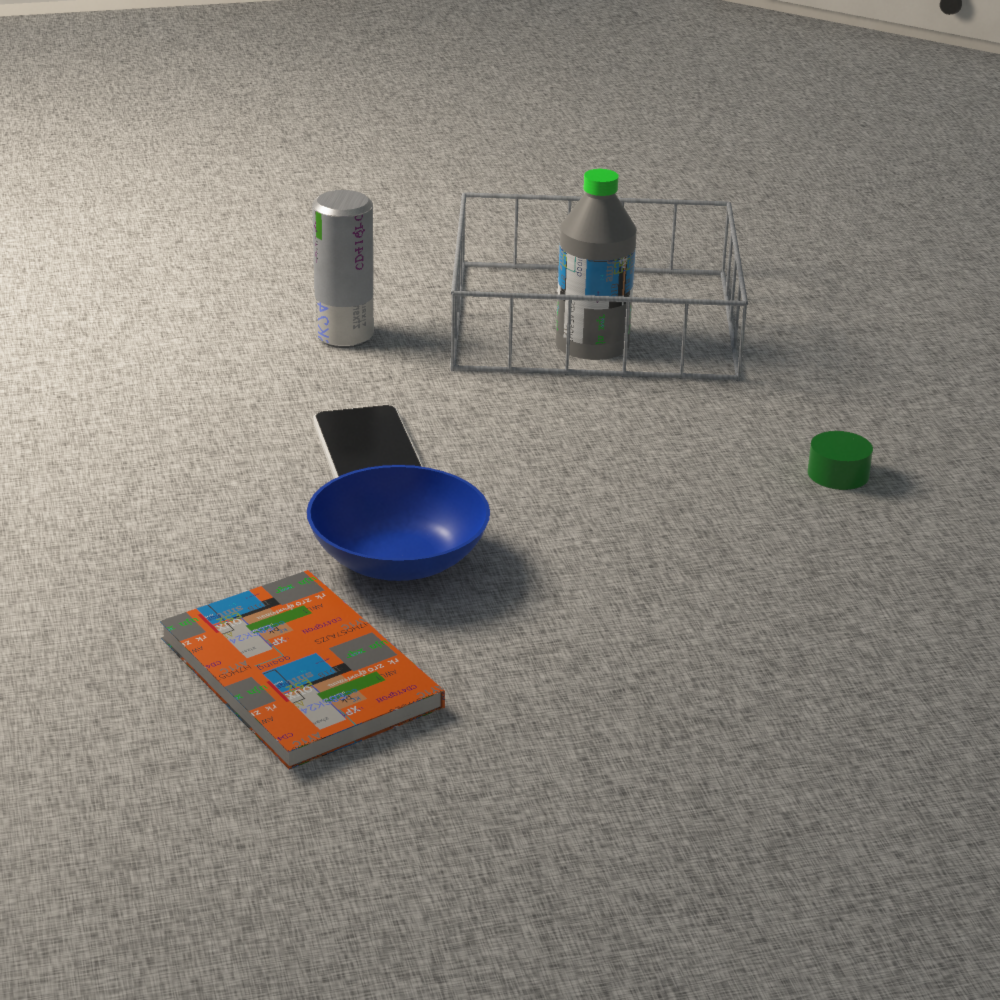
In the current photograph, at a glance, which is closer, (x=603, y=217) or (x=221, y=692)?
(x=221, y=692)

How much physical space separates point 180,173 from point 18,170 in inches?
6.74

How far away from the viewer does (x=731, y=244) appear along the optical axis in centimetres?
197.0

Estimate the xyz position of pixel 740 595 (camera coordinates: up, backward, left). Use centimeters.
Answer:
(-7.1, -156.4, -17.9)

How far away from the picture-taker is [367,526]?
1.621 m

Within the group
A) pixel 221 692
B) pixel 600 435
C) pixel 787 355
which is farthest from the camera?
pixel 787 355

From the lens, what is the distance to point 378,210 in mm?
2164

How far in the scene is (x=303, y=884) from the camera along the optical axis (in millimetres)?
1279

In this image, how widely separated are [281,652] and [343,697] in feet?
0.226

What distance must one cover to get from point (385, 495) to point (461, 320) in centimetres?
35.9

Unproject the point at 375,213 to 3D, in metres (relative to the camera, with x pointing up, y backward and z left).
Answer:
(0.294, -2.157, 0.128)

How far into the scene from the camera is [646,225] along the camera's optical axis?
7.047 ft

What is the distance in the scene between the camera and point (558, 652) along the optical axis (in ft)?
4.907

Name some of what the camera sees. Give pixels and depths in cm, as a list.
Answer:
- bottle [596, 270]: 184.2 cm
- bowl [398, 520]: 162.9 cm

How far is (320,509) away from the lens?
62.79 inches

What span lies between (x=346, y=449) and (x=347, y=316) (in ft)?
0.646

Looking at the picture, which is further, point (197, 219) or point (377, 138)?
point (377, 138)

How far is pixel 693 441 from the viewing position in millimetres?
1764
